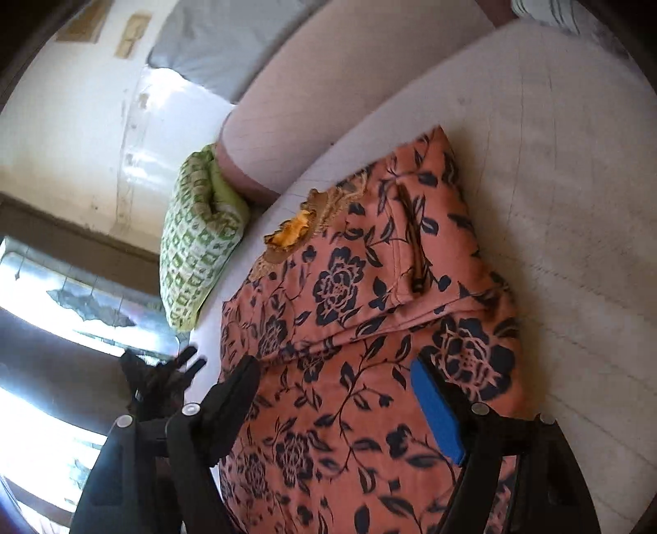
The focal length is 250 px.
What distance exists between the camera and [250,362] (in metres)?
0.10

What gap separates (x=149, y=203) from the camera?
948mm

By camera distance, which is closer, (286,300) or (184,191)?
(286,300)

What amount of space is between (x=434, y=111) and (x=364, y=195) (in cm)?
16.7

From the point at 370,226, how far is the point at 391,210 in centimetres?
3.3

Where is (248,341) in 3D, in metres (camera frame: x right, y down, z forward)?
(-0.142, 0.092, 0.400)

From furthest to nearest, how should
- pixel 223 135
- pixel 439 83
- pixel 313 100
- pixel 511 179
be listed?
pixel 223 135, pixel 313 100, pixel 439 83, pixel 511 179

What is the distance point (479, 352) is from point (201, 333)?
0.79 metres

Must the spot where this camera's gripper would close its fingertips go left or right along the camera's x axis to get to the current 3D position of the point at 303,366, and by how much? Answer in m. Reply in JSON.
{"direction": "left", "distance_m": 0.035}

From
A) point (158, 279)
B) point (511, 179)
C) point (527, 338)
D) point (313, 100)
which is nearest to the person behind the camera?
point (527, 338)

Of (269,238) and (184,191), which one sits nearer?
(269,238)

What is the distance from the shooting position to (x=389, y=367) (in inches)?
7.55

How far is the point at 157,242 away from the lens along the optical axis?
1.15 metres

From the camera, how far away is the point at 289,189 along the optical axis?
0.54 metres

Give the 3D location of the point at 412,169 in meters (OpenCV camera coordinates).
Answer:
(0.076, -0.113, 0.217)

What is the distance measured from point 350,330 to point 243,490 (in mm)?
322

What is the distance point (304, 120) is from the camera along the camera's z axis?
43.9cm

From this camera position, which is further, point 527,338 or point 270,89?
point 270,89

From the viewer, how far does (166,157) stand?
0.76m

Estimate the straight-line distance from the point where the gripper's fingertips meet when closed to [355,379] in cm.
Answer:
9.8

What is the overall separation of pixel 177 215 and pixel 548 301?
775 millimetres

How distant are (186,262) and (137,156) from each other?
624 millimetres

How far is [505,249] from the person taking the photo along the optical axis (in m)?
0.15

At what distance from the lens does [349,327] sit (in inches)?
9.12

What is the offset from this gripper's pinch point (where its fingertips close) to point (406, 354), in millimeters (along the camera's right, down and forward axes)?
(55, 16, 56)

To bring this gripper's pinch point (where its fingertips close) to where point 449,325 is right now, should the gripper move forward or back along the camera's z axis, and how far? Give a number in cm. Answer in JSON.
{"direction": "forward", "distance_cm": 3.0}

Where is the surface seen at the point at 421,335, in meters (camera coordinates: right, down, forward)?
(0.067, 0.037, 0.180)
